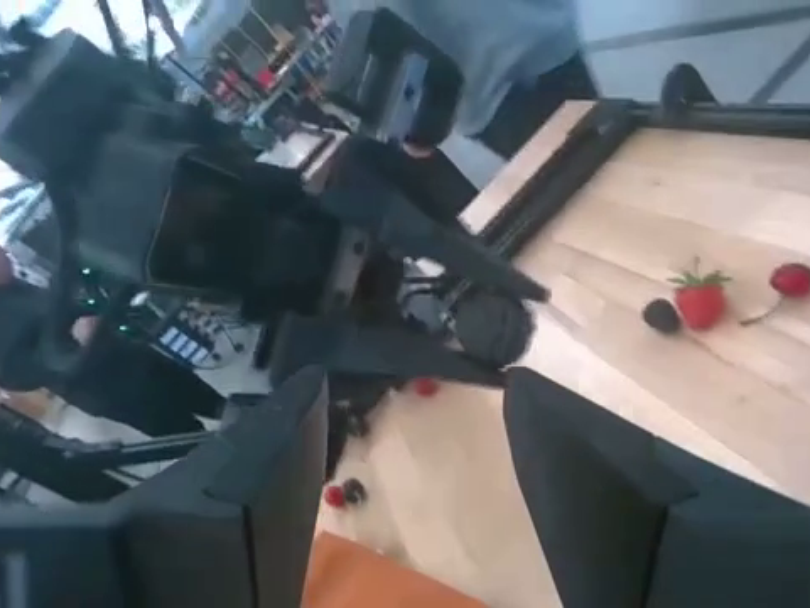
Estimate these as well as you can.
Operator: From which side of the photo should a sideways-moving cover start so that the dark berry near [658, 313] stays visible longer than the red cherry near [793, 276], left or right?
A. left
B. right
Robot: B
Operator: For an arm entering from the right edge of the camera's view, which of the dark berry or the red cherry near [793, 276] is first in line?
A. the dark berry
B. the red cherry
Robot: B
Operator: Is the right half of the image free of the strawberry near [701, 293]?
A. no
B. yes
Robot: A
